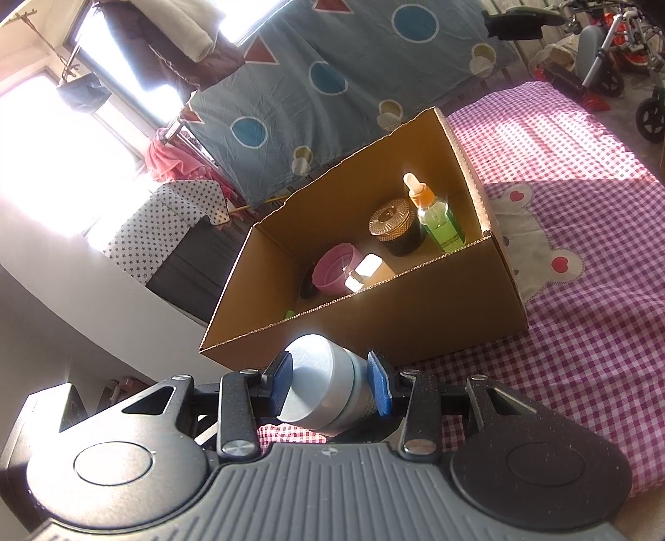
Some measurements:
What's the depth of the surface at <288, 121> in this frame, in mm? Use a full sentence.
Relative to the camera, the surface at <288, 121> sits at a depth of 1454 mm.

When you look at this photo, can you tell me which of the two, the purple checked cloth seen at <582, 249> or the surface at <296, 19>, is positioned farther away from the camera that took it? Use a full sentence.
Out of the purple checked cloth seen at <582, 249> and the surface at <296, 19>, the one further from the camera is the surface at <296, 19>.

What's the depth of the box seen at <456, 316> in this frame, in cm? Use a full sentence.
From where the picture was taken, the box seen at <456, 316> is about 19.4 cm away.

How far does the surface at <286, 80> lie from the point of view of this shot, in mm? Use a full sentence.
The z-distance from the camera to the surface at <286, 80> is 1279 mm.

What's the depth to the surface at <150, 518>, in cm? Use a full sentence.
The surface at <150, 518> appears at a camera distance of 3.2 cm.

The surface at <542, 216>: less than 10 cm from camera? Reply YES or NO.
NO.

